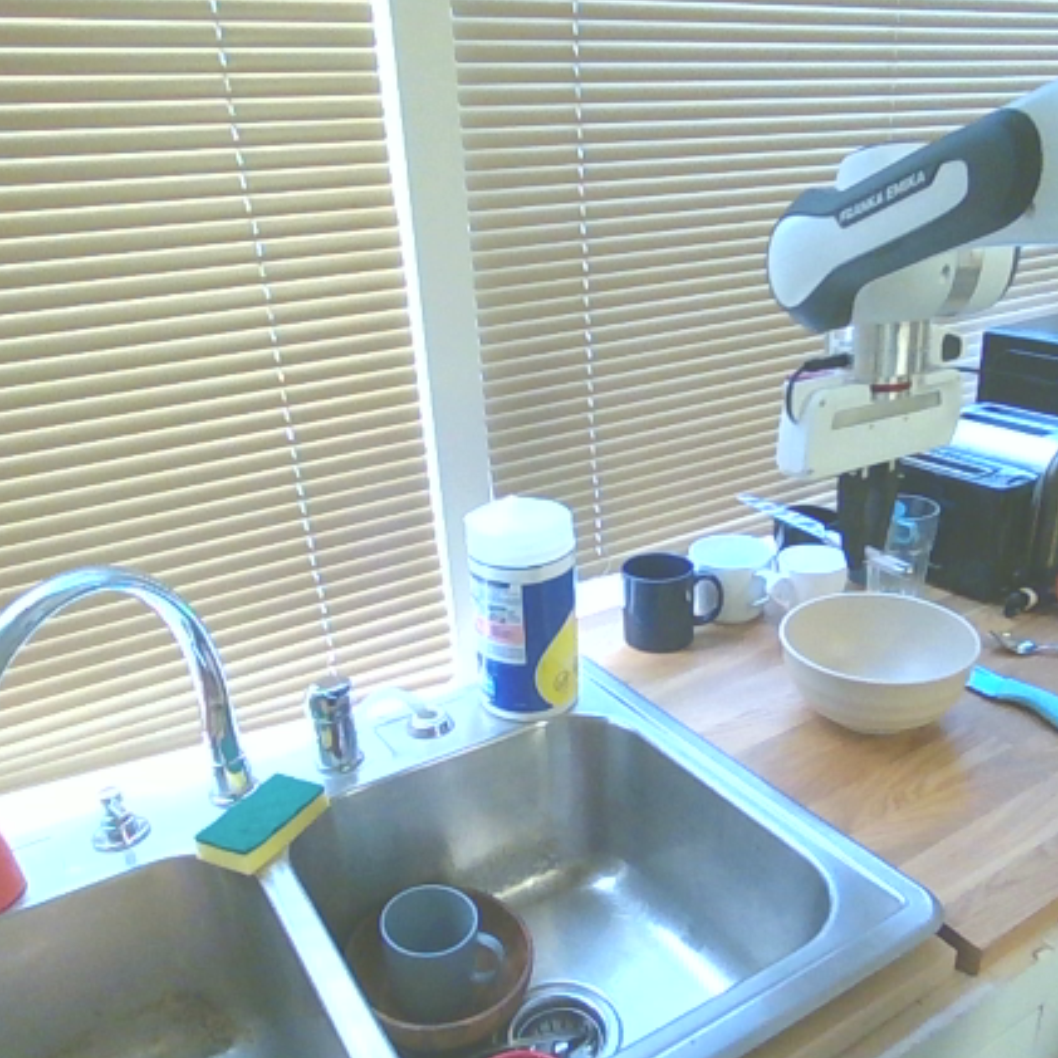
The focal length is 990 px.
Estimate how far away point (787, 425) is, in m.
0.817
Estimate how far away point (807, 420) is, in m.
0.801
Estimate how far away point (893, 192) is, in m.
0.598
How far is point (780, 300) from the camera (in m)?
0.721
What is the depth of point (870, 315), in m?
0.708
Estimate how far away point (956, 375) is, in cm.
87.3
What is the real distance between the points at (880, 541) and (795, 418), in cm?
16.7
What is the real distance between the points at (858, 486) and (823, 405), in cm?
9.7
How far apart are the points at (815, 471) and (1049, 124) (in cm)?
34.4
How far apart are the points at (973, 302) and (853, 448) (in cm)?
15.9
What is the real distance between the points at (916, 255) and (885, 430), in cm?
27.4
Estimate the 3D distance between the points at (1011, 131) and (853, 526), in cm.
41.5
